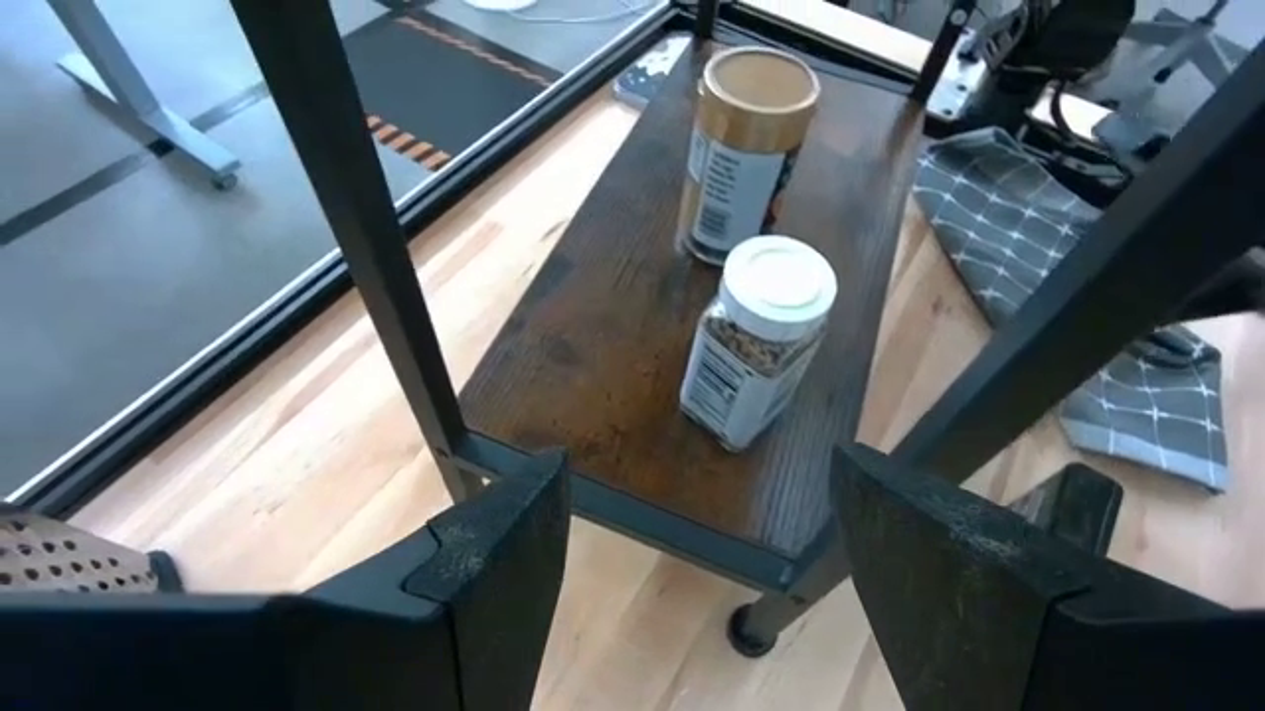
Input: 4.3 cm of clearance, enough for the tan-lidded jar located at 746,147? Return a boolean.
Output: False
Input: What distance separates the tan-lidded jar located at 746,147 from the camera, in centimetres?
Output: 33.2 cm
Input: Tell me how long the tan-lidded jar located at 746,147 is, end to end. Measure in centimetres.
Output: 12.2 cm
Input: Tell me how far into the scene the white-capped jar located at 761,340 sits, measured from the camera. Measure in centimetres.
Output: 26.9 cm
